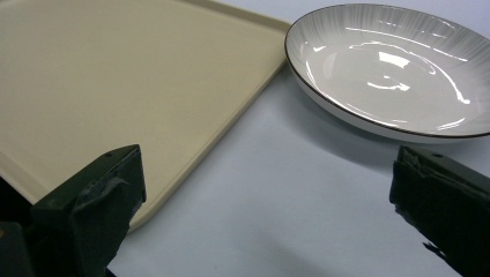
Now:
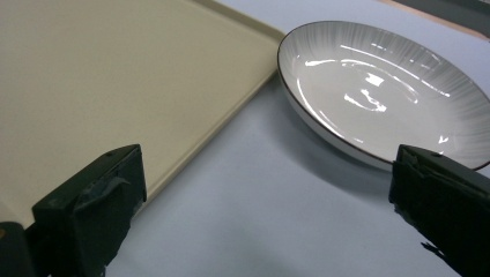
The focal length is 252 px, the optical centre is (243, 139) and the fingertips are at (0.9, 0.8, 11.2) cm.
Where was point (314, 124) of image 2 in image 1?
[329, 105]
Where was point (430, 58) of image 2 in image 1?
[446, 27]
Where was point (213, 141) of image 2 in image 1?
[230, 131]
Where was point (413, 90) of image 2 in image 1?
[430, 62]
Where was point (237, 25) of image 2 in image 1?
[243, 23]
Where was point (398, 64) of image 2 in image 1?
[411, 38]
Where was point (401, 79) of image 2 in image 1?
[416, 52]
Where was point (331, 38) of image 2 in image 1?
[338, 22]
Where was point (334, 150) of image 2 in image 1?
[351, 128]
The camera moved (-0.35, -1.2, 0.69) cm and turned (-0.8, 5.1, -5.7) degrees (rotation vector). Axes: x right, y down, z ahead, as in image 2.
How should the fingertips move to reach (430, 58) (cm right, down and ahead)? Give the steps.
In image 1: (446, 27)
Lens distortion: small
Without the rotation = (446, 27) rotated by (0.8, -5.1, 5.7) degrees = (422, 49)
Parallax in y = 49 - 58 = -9 px, too small to triangulate
Depth ≈ 24.8 cm
Right of the camera ≈ 18.6 cm
Down from the camera ≈ -8.1 cm
Offset = (right, down, depth) - fingertips = (18.6, -8.1, 24.8) - (0.9, 0.8, 11.2) = (17.7, -8.9, 13.6) cm
If I closed now, would that point be between the fingertips? no
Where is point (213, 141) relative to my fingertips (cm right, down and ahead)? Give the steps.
In image 1: (230, 131)
Lens distortion: small
Without the rotation = (230, 131) rotated by (0.8, -5.1, 5.7) degrees = (208, 125)
Parallax in y = 125 - 141 = -16 px
Pixels from centre = 125 - 139 = -14 px
Depth = (focal length · move down - pixels from centre · move ahead) / parallax = (252 · (-1.2) - (-14) · 0.69) / (-16) = (-302.4 - (-9.66)) / (-16) = -292.74 / (-16) = 18.3 cm
Right of the camera = (x - centre x) · depth / focal length = (213 - 243) · 18.3 / 252 = -2.2 cm
Down from the camera = (y - centre y) · depth / focal length = (141 - 139) · 18.3 / 252 = 0.1 cm
Offset = (right, down, depth) - fingertips = (-2.2, 0.1, 18.3) - (0.9, 0.8, 11.2) = (-3.1, -0.7, 7.1) cm
If I closed now, would that point be between the fingertips? no
